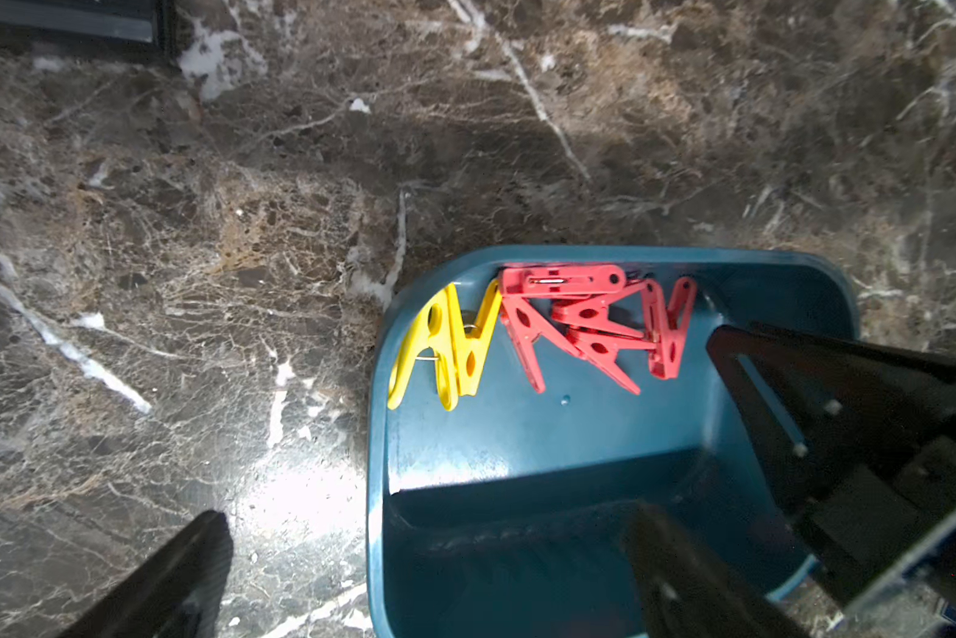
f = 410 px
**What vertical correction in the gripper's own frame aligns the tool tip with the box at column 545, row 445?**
8.9 cm down

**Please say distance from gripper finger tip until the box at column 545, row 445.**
About 15.6 cm

